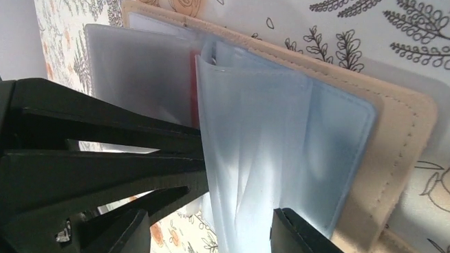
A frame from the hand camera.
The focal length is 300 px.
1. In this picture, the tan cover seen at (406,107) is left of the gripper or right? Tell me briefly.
The tan cover seen at (406,107)? right.
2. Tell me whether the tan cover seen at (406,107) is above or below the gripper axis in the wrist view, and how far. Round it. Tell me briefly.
Shift 0.04 m up to line up.
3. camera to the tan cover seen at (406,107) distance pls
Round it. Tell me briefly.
Somewhere near 0.07 m.
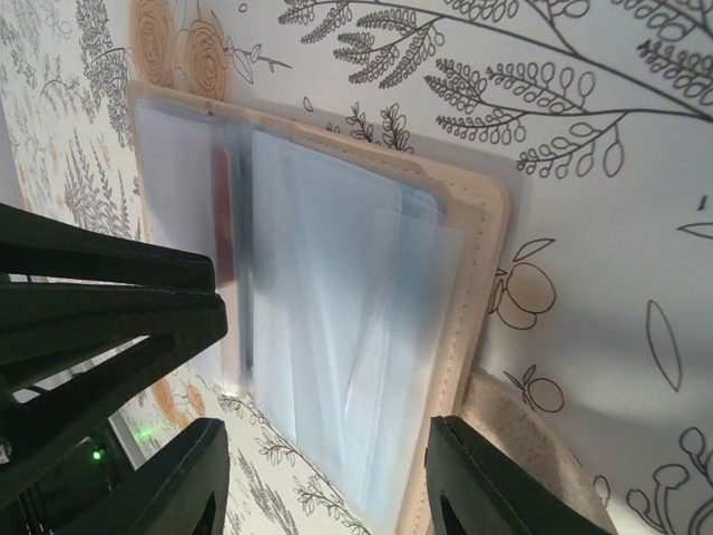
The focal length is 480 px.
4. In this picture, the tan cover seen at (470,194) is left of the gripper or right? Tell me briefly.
The tan cover seen at (470,194)? right.
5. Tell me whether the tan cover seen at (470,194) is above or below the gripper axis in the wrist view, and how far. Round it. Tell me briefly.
Shift 0.05 m up to line up.
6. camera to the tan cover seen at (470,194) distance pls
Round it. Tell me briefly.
Somewhere near 0.09 m.
